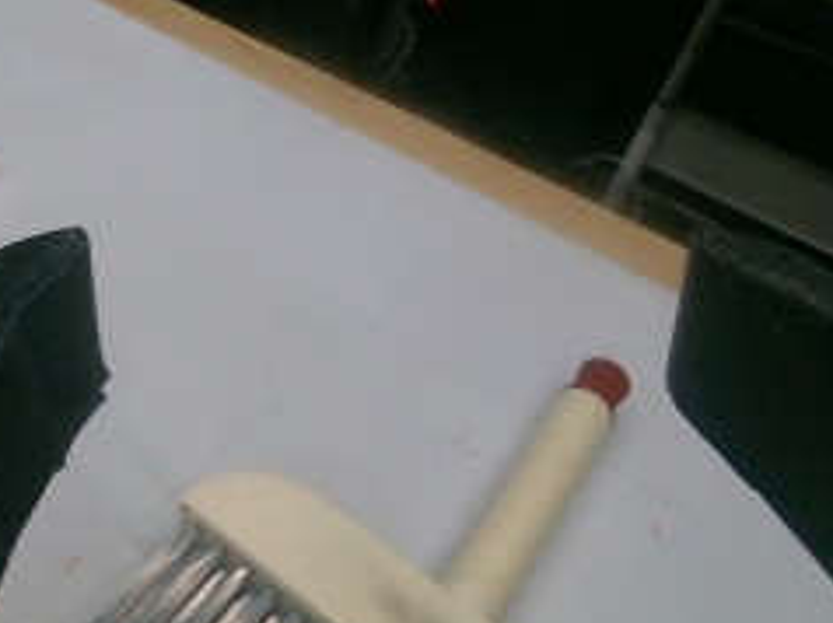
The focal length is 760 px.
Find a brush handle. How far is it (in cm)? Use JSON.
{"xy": [533, 495], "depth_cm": 25.1}
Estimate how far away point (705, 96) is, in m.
1.515
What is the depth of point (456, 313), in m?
0.354
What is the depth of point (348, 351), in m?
0.319
